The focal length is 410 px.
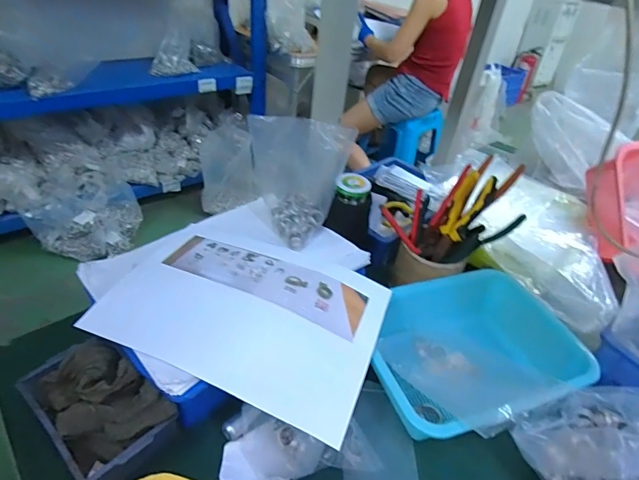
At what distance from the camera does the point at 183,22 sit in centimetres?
163.8

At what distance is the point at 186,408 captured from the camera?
44.3cm

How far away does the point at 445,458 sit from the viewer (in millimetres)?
450

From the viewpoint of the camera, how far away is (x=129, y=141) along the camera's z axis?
180.7cm

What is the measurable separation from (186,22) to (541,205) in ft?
5.033

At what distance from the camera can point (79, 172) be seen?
5.621ft

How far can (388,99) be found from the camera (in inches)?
73.22

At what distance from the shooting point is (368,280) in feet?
1.731

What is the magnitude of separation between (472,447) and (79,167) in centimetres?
179.2

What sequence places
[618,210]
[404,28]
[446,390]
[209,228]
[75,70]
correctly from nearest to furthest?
[446,390] < [209,228] < [618,210] < [75,70] < [404,28]

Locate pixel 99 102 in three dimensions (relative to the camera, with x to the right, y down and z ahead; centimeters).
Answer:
(-88.1, -55.3, 165.4)

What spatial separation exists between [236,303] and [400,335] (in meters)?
0.227

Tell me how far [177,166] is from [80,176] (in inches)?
15.40

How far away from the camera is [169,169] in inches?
73.79

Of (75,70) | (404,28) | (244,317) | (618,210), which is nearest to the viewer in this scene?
(244,317)

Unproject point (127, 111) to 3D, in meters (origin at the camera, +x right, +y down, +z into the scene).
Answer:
(-0.815, -0.545, 1.747)

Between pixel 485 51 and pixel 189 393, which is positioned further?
pixel 485 51

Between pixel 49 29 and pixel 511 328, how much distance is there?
1.589 meters

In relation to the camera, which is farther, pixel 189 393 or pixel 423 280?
pixel 423 280

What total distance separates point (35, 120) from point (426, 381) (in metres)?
1.732

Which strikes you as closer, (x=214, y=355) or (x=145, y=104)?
(x=214, y=355)

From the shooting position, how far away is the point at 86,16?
1.388 m

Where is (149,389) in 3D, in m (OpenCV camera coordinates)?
(-0.168, 0.148, 0.408)
